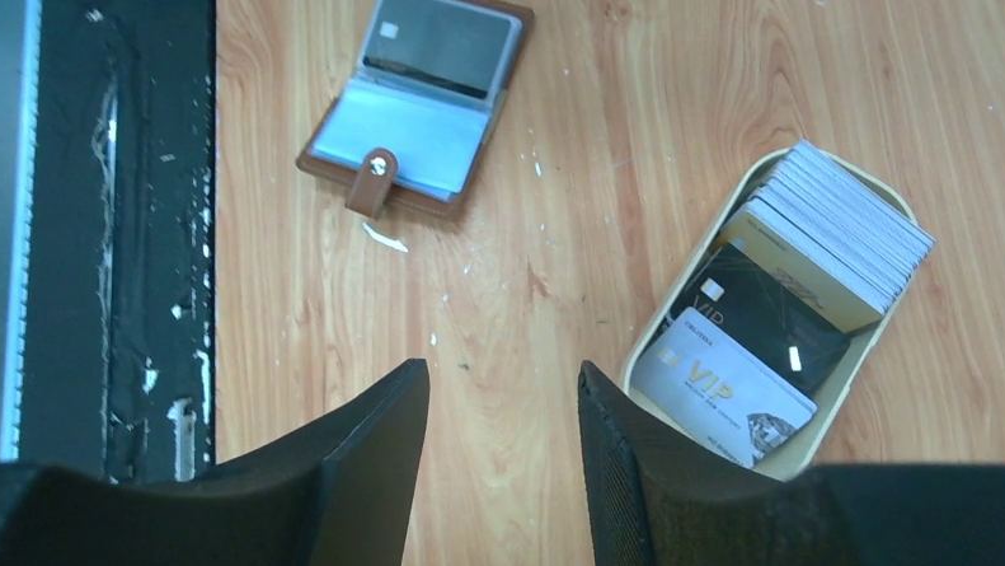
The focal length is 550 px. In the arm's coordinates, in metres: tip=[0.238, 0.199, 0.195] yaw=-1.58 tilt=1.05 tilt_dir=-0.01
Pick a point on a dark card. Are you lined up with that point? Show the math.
Dark card: pixel (732, 291)
Where the gripper would land, going straight down: (509, 391)
Error right in the image ≈ 0.126 m
Error up in the image ≈ 0.054 m
Image right, in the arm's axes = (cos(yaw), sin(yaw)) = (cos(-1.58), sin(-1.58)) = (-0.009, -1.000)
Image up, in the arm's axes = (-sin(yaw), cos(yaw)) = (1.000, -0.009)
Move = error right × image right + error up × image up = 0.126 × (-0.009, -1.000) + 0.054 × (1.000, -0.009) = (0.053, -0.126) m
Target = tip + move = (0.238, 0.199) + (0.053, -0.126) = (0.291, 0.073) m
Distance to move = √(0.053² + (-0.126)²) = 0.137 m
Lined up (within 0.02 m)? 0.137 ≥ 0.02, so no
